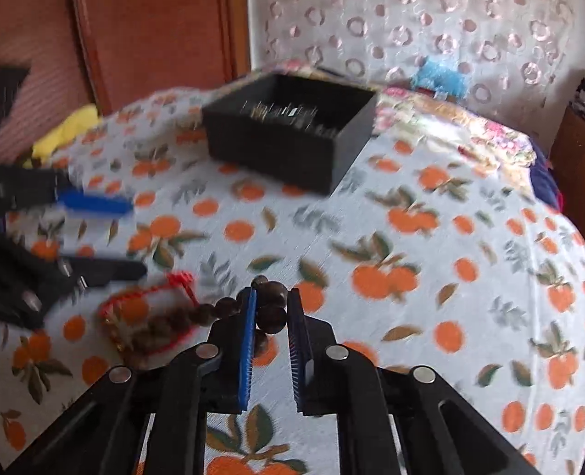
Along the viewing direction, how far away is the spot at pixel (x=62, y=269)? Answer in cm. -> The range from the camera to the spot at pixel (x=62, y=269) is 10.2 centimeters.
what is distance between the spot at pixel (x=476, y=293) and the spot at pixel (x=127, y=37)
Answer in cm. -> A straight line from the spot at pixel (x=476, y=293) to the spot at pixel (x=127, y=37) would be 111.3 centimeters long.
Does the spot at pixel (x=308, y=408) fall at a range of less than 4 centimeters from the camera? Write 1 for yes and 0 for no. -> 0
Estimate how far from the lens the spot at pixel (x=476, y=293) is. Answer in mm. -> In camera coordinates, the spot at pixel (x=476, y=293) has a depth of 166 millimeters.
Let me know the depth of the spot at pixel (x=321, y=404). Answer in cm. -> The spot at pixel (x=321, y=404) sits 6.9 centimeters from the camera.
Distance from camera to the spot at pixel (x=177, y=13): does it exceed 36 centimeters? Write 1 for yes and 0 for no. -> 1
